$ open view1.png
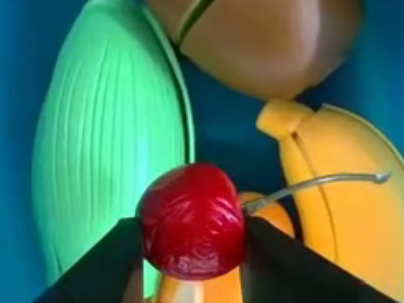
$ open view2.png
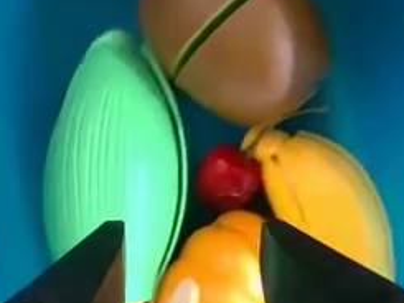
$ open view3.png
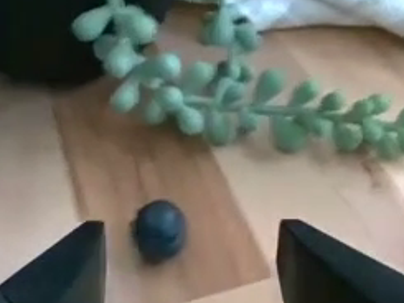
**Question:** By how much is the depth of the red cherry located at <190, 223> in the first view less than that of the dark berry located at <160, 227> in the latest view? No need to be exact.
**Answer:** 4 cm

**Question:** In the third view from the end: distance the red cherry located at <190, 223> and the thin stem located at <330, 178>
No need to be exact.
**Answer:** approximately 7 cm

